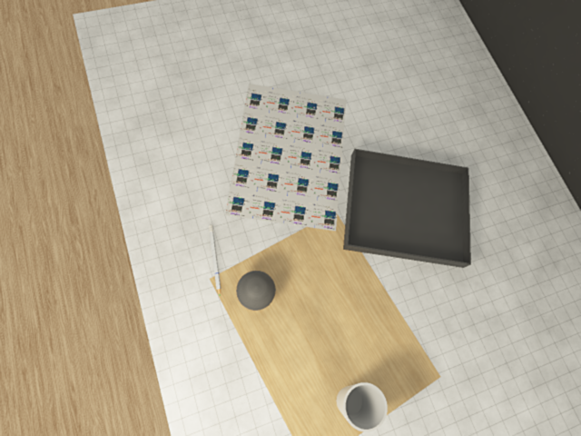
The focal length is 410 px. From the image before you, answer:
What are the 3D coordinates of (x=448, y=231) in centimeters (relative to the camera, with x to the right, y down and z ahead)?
(30.7, 2.6, 80.2)

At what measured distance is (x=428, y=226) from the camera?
2.626ft

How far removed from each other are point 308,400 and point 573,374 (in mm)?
484

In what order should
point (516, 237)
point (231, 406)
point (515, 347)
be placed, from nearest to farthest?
point (231, 406) < point (515, 347) < point (516, 237)

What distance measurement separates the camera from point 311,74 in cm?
89.4

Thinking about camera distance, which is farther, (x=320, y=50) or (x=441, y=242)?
(x=320, y=50)

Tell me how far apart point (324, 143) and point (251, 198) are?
192mm

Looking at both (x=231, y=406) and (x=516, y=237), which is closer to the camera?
(x=231, y=406)

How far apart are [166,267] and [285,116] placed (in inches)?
15.08

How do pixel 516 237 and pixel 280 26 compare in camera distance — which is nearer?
pixel 516 237

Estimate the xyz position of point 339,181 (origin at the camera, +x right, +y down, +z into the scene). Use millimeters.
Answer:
(96, -73, 815)

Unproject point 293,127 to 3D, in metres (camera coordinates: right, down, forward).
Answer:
(0.007, -0.185, 0.844)

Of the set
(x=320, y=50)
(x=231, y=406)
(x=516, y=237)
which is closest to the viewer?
(x=231, y=406)

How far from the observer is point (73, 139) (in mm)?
1608

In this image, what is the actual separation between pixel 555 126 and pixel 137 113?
2.806 ft

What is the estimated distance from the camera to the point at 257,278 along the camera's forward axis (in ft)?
2.202

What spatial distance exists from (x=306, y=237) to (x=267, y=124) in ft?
0.817

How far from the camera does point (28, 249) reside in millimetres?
1455

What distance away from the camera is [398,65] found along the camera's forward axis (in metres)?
0.926

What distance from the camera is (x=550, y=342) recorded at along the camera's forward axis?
0.755 metres

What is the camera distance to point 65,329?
138.3 cm

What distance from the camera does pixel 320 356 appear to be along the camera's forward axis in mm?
703

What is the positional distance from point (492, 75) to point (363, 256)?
54.6cm
